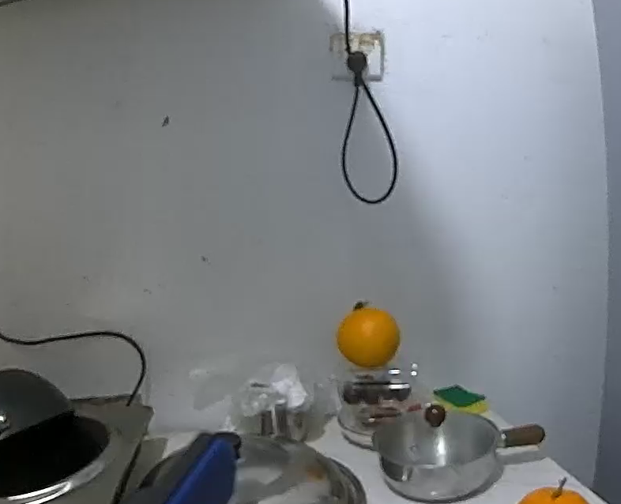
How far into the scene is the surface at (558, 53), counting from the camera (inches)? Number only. 33
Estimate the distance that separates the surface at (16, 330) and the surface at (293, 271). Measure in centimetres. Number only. 55
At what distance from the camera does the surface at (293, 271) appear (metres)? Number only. 0.83
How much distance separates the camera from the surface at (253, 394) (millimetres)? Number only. 717
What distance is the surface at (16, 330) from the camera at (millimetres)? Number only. 790
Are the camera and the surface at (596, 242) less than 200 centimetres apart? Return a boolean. True
